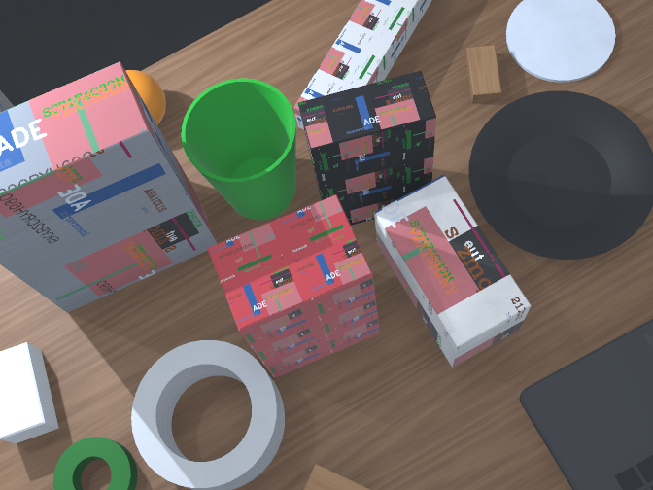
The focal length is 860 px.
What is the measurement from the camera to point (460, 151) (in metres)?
0.781

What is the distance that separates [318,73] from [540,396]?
34.0cm

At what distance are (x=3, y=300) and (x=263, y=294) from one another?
0.314 metres

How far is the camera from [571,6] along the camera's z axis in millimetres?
817

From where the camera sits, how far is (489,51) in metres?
0.794

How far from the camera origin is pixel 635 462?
66.6cm

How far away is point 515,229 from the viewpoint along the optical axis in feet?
2.416

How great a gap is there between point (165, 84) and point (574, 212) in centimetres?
40.0

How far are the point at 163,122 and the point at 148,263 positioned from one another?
0.152 meters

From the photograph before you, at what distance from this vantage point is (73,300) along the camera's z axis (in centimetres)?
74.4

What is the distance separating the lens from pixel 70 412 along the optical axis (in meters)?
0.731

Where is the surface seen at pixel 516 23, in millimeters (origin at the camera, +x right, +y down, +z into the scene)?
(180, -209, 816)

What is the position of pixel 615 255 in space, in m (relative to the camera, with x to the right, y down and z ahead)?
(0.247, 0.009, 0.736)

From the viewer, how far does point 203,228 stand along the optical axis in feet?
2.383

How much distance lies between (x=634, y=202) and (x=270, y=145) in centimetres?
31.9

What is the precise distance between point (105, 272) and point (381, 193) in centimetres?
23.9

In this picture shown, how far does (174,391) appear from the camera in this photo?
0.707 m

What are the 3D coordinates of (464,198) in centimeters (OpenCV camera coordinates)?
(12.3, -4.1, 76.5)
